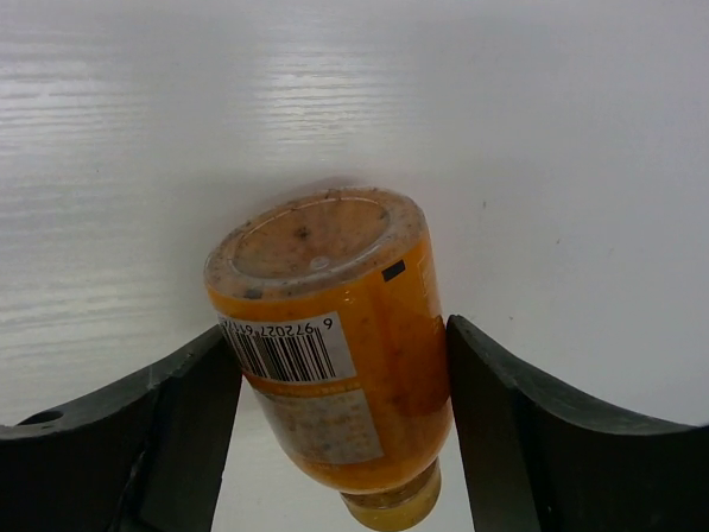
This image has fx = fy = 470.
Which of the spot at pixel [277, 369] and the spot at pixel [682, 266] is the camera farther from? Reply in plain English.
As for the spot at pixel [277, 369] and the spot at pixel [682, 266], the farther away is the spot at pixel [682, 266].
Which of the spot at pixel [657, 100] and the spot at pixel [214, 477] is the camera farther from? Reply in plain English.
As for the spot at pixel [657, 100] and the spot at pixel [214, 477], the farther away is the spot at pixel [657, 100].
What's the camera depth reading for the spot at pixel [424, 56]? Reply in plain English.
The depth at the spot at pixel [424, 56] is 169 mm.
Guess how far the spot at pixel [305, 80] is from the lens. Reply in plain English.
The depth of the spot at pixel [305, 80] is 159 mm.
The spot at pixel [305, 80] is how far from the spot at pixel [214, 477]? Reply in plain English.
As the crow flies, the spot at pixel [214, 477] to the spot at pixel [305, 80] is 125 mm.
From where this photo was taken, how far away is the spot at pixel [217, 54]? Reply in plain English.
The z-distance from the camera to the spot at pixel [217, 54] is 149 mm.
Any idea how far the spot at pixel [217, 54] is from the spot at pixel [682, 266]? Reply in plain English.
The actual distance between the spot at pixel [217, 54] and the spot at pixel [682, 266] is close to 244 mm.
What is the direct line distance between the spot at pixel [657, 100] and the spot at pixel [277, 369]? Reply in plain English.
From the spot at pixel [657, 100] to the spot at pixel [277, 369] it is 204 mm.
